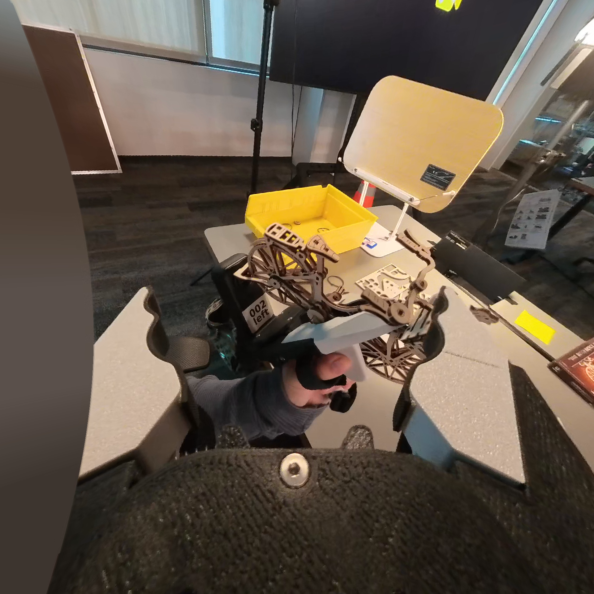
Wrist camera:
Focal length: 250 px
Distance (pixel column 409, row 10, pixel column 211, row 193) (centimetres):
168
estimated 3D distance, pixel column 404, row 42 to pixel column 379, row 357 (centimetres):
187
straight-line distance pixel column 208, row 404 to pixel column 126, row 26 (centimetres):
279
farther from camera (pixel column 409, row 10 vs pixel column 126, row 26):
pixel column 126, row 26
